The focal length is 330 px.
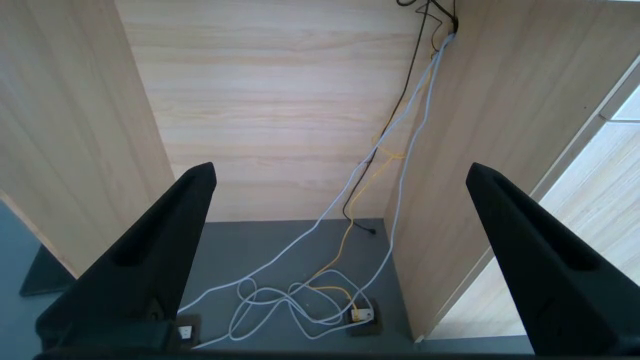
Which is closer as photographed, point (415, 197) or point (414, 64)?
point (414, 64)

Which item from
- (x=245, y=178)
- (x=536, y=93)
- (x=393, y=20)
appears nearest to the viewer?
(x=536, y=93)

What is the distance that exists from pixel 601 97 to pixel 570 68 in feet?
0.228

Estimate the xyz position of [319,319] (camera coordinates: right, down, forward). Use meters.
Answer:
(-0.001, 0.410, 1.055)

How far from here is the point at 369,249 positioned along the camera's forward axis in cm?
121.6

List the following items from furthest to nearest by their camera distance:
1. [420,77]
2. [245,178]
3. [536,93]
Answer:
[245,178], [420,77], [536,93]

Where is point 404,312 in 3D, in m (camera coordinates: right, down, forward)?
(0.271, 0.400, 1.088)

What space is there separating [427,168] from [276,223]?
0.593m

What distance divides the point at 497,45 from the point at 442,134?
24.6 cm

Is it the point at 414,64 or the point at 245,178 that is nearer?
the point at 414,64

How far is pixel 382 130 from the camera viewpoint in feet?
3.332

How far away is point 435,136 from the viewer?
87.8 centimetres

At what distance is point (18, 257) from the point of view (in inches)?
42.82

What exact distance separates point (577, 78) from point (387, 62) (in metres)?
0.464

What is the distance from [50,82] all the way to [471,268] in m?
0.843

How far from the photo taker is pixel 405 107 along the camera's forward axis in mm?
958

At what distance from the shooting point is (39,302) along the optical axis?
3.322 feet

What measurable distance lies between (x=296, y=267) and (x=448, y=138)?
64.7 centimetres

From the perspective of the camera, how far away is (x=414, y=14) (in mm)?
787

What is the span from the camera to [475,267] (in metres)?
0.717

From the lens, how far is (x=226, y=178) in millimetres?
1107

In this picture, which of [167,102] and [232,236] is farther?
[232,236]

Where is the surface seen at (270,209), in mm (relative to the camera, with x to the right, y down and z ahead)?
(-179, 80, 1233)
